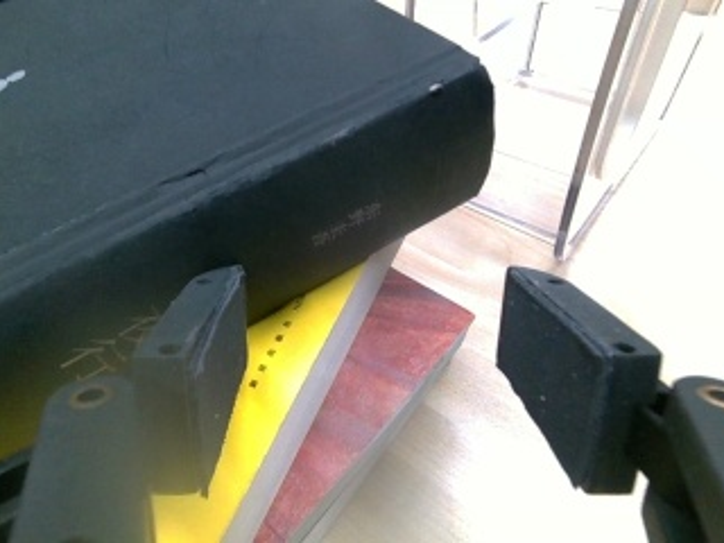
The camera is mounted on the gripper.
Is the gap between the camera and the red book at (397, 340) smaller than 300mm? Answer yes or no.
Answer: Yes
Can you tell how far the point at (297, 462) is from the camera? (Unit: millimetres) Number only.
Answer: 112
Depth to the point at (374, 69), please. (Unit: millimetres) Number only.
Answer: 116
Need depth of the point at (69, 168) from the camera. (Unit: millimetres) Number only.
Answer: 95
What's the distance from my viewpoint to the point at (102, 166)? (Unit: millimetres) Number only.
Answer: 95
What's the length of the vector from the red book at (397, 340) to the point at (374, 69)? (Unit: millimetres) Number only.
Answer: 67
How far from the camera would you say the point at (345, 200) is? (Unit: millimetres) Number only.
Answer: 115
